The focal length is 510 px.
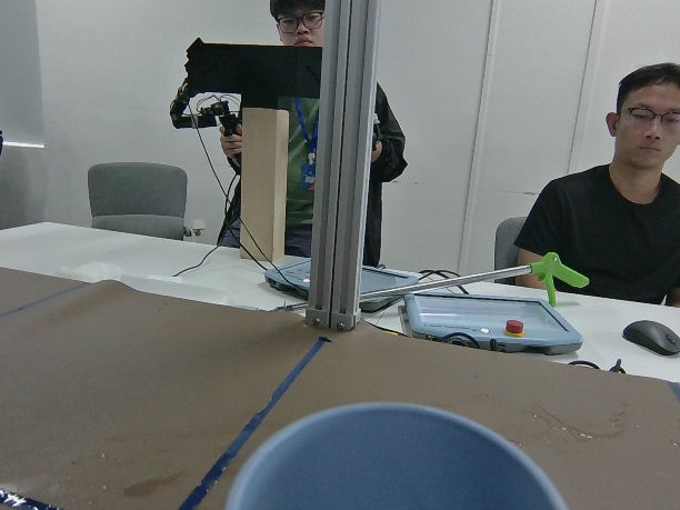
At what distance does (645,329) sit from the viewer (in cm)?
96.8

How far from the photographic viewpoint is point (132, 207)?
2.463 m

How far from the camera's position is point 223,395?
495mm

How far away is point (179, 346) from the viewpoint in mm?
592

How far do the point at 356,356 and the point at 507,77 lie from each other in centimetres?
213.1

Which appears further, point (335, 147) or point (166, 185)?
point (166, 185)

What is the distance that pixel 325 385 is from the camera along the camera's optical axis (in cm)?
52.7

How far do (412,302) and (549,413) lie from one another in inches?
20.45

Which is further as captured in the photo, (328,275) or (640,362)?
(640,362)

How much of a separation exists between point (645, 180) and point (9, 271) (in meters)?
1.475

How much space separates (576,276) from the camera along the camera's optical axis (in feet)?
3.813

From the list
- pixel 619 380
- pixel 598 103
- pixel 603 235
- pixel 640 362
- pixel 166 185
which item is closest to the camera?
pixel 619 380

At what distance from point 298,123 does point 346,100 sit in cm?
110.5

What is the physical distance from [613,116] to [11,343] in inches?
58.57

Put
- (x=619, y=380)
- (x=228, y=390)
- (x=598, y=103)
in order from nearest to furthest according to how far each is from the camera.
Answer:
(x=228, y=390), (x=619, y=380), (x=598, y=103)

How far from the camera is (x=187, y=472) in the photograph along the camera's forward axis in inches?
15.06

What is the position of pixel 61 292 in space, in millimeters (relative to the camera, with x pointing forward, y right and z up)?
(741, -402, -55)

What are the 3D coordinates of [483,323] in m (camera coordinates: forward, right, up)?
(0.939, 0.262, -0.126)

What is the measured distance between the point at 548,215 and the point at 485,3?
1341 mm

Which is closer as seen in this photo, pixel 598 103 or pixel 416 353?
pixel 416 353

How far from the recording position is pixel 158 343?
59.5 cm

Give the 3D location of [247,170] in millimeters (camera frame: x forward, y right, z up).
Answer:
(1345, -243, 222)

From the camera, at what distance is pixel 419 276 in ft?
4.274
